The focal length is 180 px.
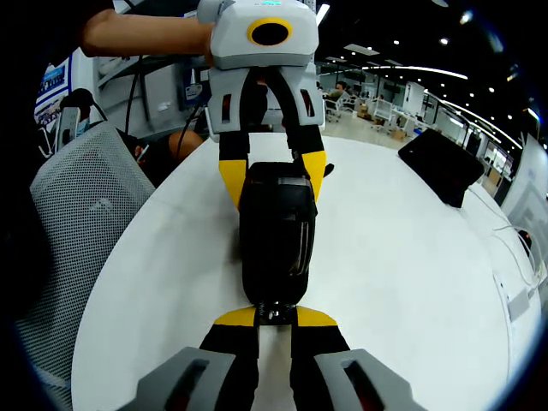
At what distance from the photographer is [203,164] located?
1.029ft

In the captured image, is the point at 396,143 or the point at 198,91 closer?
the point at 198,91

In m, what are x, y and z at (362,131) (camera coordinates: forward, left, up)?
(3.049, -1.730, 1.732)

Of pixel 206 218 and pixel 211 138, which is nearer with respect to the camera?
pixel 211 138

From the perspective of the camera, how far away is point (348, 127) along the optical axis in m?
3.166

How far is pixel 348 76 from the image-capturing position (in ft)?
12.266

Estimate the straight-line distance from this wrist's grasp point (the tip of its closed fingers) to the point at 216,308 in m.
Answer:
0.055

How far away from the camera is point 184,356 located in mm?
46

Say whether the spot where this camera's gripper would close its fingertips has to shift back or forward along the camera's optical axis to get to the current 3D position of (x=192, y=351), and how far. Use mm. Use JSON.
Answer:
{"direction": "back", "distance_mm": 75}

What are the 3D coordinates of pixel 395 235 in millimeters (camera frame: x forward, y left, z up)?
(193, -150, -22)

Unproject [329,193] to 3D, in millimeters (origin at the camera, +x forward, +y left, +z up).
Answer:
(250, -75, 35)

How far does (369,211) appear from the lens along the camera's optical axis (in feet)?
0.731

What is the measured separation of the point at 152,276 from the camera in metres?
0.144

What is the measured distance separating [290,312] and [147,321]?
0.410ft

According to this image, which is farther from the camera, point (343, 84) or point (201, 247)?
point (343, 84)

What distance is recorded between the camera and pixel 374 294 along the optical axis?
139 mm

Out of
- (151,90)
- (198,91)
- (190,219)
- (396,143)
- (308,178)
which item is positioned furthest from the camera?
(396,143)

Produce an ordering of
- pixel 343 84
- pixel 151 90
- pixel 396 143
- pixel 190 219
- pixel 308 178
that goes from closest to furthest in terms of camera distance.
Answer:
pixel 308 178, pixel 190 219, pixel 151 90, pixel 396 143, pixel 343 84

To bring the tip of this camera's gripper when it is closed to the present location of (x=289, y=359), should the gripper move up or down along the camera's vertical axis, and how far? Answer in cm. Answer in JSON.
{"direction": "down", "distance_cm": 4.0}

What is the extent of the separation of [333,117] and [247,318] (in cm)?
453.8

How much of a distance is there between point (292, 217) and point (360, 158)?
1.112ft

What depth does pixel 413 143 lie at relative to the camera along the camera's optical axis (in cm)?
36.3

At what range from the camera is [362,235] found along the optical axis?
0.631 ft

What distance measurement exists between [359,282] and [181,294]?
16.2 centimetres

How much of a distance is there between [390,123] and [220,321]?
4.822 metres

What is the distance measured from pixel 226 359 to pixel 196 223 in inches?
6.87

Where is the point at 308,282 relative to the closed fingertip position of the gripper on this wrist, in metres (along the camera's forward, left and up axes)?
(0.025, -0.024, 0.005)
